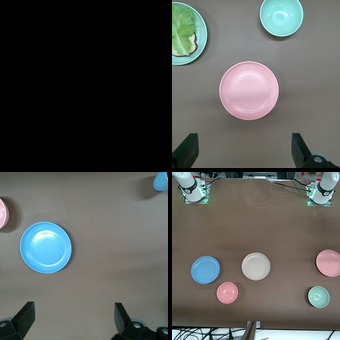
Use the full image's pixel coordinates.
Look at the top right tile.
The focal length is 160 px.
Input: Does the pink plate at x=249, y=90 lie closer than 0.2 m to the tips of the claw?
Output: no
